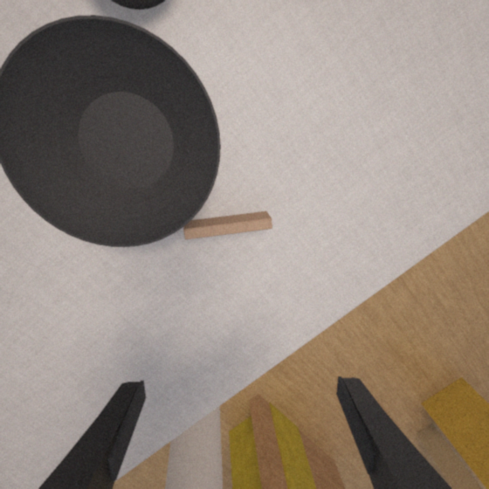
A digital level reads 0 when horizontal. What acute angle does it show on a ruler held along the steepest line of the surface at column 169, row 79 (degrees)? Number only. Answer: 50
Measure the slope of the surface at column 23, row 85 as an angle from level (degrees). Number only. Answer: 55
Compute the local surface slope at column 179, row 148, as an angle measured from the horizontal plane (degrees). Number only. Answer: 45
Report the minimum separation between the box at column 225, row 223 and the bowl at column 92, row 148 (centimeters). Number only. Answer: 1.5
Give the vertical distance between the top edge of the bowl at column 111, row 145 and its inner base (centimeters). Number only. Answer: 3.4
